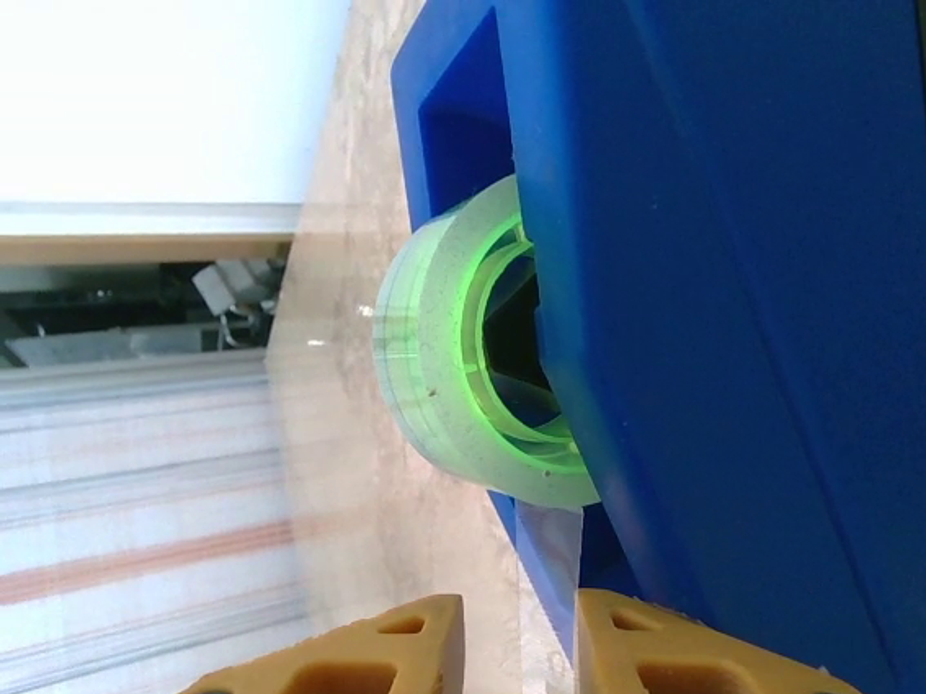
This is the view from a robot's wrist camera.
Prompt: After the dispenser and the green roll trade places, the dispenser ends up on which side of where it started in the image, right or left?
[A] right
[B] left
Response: B

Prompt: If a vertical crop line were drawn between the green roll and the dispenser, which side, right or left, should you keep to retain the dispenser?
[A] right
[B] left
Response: A

